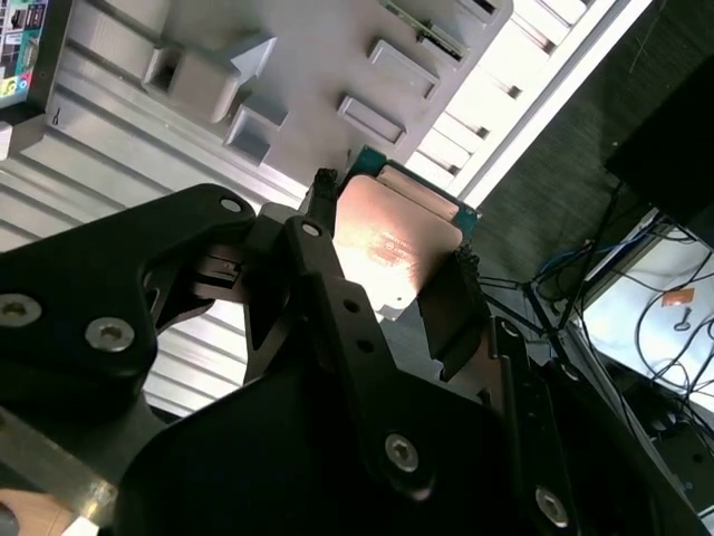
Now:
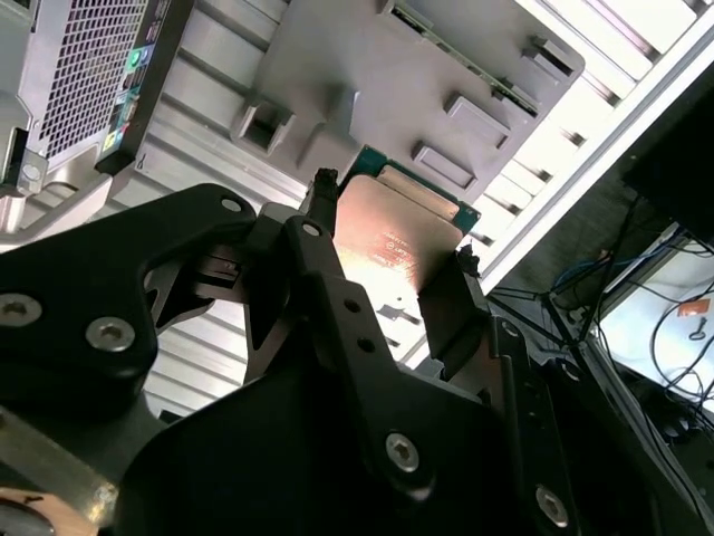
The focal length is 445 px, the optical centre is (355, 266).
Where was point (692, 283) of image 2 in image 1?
[675, 272]
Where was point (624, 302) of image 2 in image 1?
[607, 291]
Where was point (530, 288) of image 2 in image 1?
[512, 277]
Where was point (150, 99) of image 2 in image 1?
[53, 45]
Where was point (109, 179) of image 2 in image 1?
[8, 128]
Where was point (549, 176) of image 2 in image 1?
[486, 133]
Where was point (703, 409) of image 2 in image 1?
[690, 401]
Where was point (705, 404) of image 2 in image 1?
[692, 397]
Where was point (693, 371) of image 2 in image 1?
[678, 362]
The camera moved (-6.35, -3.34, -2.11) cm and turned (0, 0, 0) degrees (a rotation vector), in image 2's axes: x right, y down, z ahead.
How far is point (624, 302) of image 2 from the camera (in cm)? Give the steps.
Same point in image 1: (607, 291)
Lens distortion: small
Without the rotation = (607, 291) rotated by (0, 0, 0) degrees = (607, 291)
Disparity in x = 607 − 624 = -17 px
Pixels from centre = 607 − 355 = 252 px
Depth = (focal length × move right − pixels from centre × move ahead) / disparity = (445 × (-6.35) − 252 × (-2.11)) / (-17) = (-2825.75 − (-531.72)) / (-17) = -2294.03 / (-17) = 134.9 cm
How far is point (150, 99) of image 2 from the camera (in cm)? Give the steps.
Same point in image 1: (53, 45)
Lens distortion: small
Without the rotation = (53, 45) rotated by (0, 0, 0) degrees = (53, 45)
Disparity in x = 53 − 150 = -97 px
Pixels from centre = 53 − 355 = -302 px
Depth = (focal length × move right − pixels from centre × move ahead) / disparity = (445 × (-6.35) − (-302) × (-2.11)) / (-97) = (-2825.75 − 637.22) / (-97) = -3462.97 / (-97) = 35.7 cm
